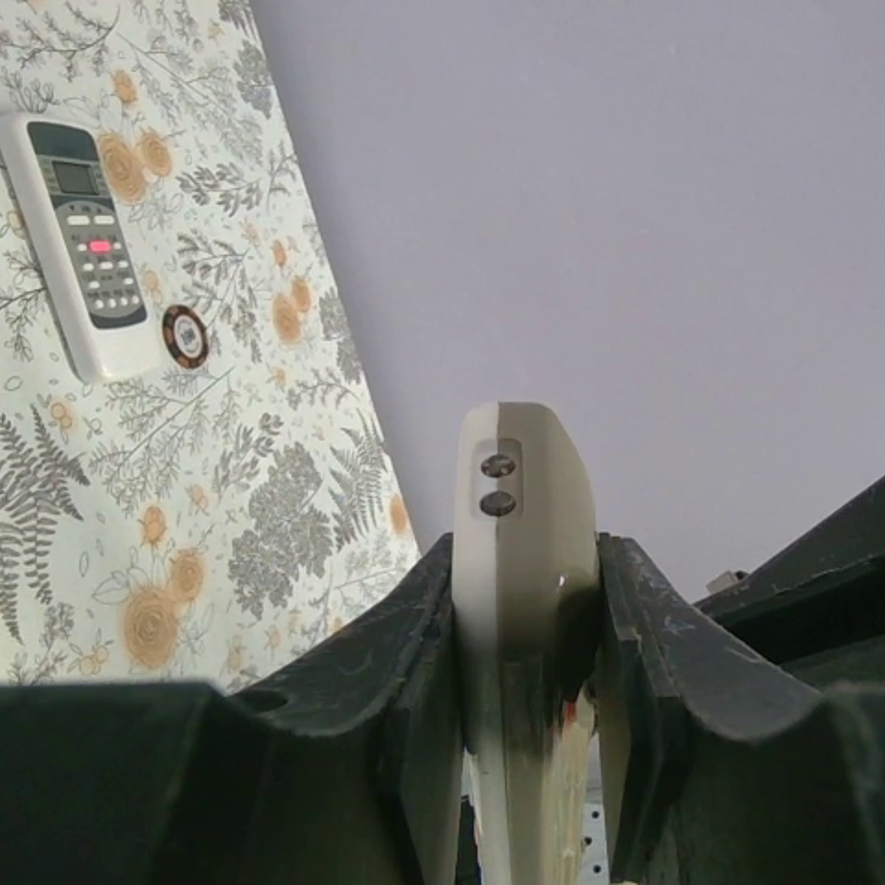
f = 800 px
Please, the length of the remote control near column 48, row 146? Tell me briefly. 132 millimetres.
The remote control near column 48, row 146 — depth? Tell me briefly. It's 387 millimetres away.
